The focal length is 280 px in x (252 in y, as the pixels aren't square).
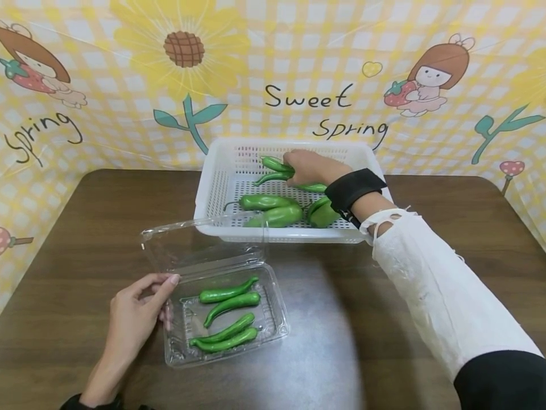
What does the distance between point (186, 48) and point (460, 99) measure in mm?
484

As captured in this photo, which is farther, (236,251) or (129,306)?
(236,251)

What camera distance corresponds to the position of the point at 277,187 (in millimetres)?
646

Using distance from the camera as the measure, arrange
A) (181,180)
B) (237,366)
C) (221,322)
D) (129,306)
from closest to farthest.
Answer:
(129,306)
(237,366)
(221,322)
(181,180)

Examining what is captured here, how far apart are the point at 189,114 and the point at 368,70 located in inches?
12.65

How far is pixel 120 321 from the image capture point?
36.1 centimetres

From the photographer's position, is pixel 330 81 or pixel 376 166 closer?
pixel 330 81

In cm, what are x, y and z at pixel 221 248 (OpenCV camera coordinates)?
(-10.0, 9.5, 54.4)

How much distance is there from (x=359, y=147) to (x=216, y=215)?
0.351m

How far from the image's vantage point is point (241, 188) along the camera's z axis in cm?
64.1

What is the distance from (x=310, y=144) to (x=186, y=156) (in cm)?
28.1

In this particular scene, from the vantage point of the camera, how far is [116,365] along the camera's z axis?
1.106 feet

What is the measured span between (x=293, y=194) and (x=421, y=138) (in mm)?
306

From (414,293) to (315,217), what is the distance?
276 mm

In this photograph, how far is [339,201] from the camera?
15.73 inches

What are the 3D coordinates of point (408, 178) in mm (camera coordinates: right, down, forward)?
(345, -74, 699)

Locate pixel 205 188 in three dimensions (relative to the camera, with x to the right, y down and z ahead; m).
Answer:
(-0.122, -0.033, 0.501)

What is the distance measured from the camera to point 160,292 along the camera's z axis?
405mm

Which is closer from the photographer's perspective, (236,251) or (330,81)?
(330,81)

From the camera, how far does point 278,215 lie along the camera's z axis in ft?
1.789

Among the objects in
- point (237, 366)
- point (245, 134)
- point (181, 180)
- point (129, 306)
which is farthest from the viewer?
point (181, 180)

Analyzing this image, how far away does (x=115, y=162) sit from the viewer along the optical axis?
0.645 m

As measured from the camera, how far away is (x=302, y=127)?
576 millimetres
